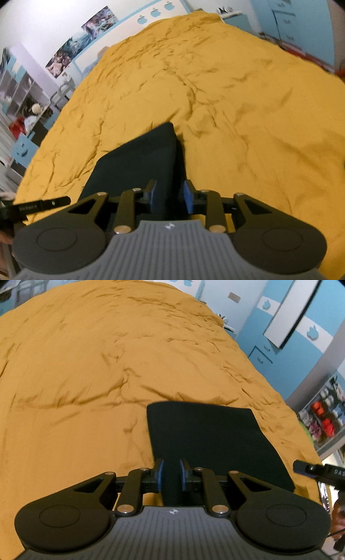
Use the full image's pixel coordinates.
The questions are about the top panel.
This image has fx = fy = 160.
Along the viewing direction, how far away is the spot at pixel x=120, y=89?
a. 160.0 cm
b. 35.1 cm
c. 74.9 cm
c

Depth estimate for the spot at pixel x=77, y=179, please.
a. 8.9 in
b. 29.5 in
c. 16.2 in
c

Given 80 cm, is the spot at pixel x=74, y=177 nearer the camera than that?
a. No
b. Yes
b

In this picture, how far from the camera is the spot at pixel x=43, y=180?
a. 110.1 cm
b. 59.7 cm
b

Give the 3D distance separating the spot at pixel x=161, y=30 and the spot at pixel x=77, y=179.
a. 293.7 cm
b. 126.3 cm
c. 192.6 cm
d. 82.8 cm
b

